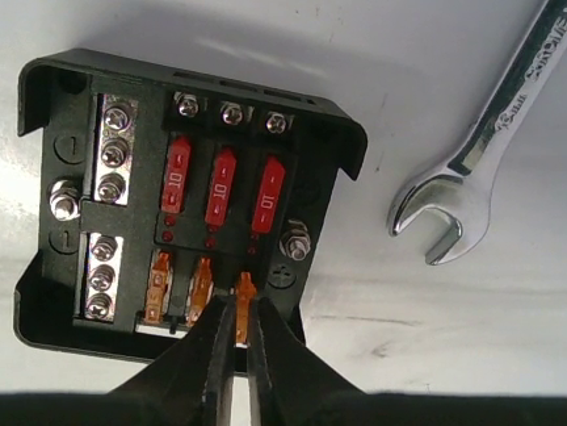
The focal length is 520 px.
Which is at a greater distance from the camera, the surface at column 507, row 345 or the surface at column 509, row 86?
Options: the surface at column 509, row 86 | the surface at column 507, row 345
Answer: the surface at column 507, row 345
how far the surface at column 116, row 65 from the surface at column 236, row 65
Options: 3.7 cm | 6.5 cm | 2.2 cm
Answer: 3.7 cm
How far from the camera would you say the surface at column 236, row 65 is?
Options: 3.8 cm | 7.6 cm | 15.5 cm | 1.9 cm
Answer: 15.5 cm
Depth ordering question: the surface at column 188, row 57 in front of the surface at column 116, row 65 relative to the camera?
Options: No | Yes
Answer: No
